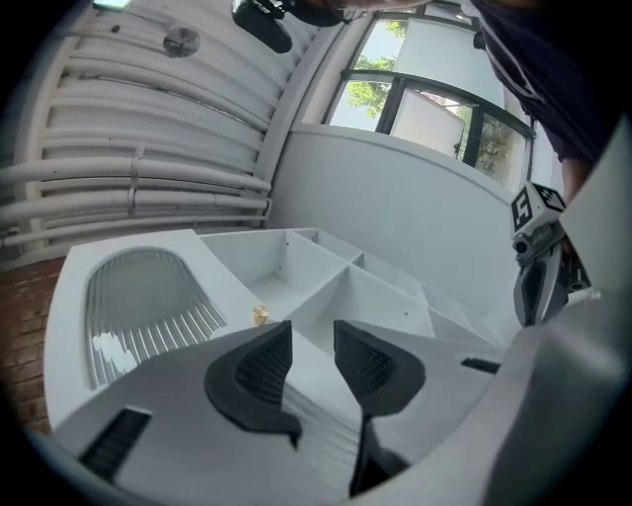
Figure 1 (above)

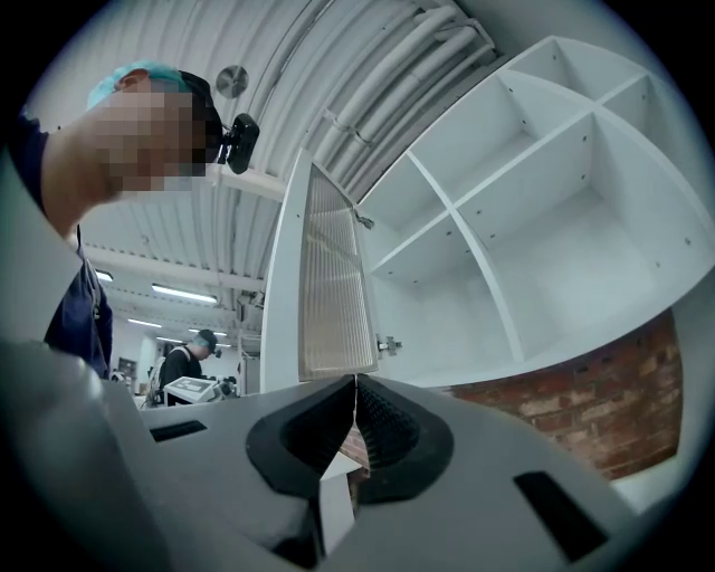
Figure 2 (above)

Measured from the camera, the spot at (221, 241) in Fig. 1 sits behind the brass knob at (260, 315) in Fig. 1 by 23.2 cm.
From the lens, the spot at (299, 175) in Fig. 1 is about 125.3 cm away.
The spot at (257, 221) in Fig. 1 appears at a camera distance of 134.2 cm.
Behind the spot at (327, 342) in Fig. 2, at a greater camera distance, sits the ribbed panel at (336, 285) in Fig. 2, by 7.4 cm.
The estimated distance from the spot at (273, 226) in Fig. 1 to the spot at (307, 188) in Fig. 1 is 53.0 cm.
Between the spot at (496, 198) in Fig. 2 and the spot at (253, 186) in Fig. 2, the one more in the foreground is the spot at (496, 198) in Fig. 2.
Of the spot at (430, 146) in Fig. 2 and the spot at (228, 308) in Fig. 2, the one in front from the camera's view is the spot at (430, 146) in Fig. 2.
